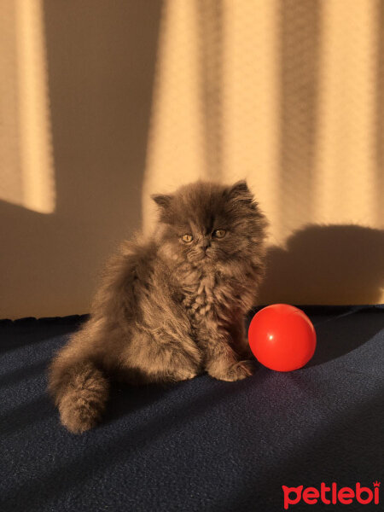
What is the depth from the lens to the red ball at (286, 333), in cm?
43.4
